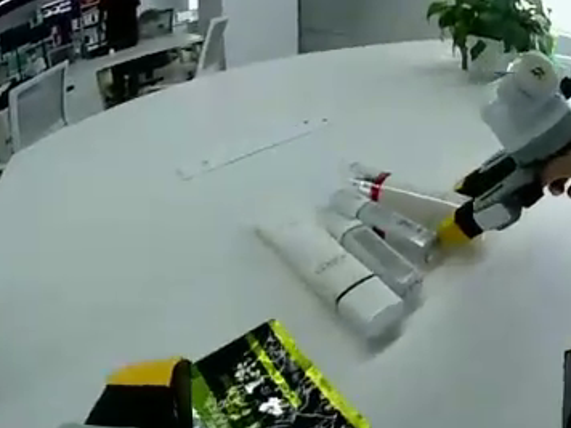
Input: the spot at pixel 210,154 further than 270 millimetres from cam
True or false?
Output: True
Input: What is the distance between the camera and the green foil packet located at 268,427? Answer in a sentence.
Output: Its depth is about 200 millimetres.
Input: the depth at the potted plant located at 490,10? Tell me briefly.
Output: Looks like 679 millimetres.
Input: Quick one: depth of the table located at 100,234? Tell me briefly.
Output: 404 millimetres from the camera.
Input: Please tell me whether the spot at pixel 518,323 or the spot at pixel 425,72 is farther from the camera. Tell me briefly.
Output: Farther: the spot at pixel 425,72
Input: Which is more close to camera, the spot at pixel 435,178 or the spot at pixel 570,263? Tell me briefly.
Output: Looks like the spot at pixel 570,263.
